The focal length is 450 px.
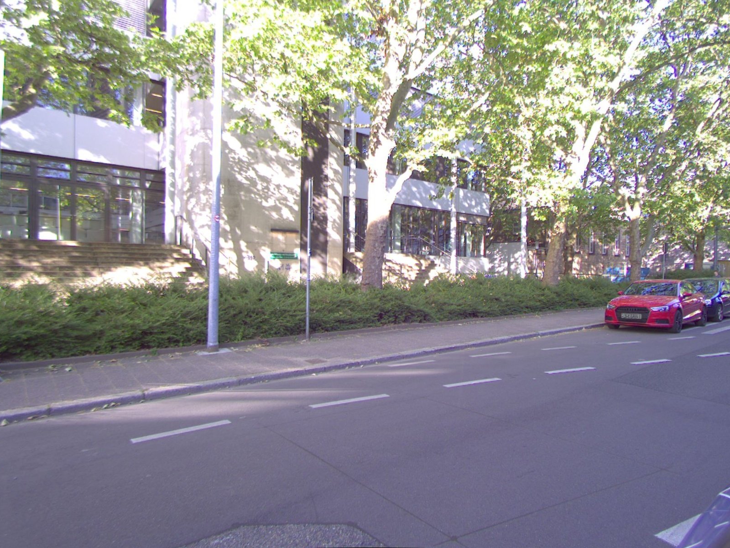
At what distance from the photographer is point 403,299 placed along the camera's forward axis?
449 inches

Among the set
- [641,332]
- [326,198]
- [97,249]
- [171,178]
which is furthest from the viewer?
[326,198]

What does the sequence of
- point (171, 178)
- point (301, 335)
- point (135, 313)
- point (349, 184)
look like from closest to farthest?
point (135, 313) → point (301, 335) → point (171, 178) → point (349, 184)

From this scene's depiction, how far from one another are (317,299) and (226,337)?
2.48 m

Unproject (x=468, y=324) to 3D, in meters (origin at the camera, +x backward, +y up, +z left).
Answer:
(-12.27, -1.31, -2.82)

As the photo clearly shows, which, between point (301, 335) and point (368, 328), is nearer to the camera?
point (301, 335)

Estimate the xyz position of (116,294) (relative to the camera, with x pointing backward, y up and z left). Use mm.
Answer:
(-8453, -360, 4611)

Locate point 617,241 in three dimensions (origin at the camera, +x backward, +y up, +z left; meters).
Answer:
(-55.43, 3.86, -31.18)

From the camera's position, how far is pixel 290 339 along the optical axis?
361 inches

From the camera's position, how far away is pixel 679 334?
11.4 meters

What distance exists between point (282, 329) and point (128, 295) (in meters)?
2.89

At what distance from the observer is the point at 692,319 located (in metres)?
12.8

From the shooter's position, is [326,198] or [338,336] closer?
[338,336]

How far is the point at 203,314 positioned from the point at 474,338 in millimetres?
5718

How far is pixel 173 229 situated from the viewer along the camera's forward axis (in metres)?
16.4

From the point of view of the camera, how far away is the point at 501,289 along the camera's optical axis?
49.3 feet

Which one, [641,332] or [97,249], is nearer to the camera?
[641,332]

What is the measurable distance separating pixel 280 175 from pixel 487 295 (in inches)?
363

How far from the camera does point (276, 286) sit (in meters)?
10.6

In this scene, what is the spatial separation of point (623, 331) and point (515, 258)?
32.2m

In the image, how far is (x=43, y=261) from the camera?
41.9ft

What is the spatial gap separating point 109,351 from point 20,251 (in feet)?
27.4

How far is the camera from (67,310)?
25.5 ft
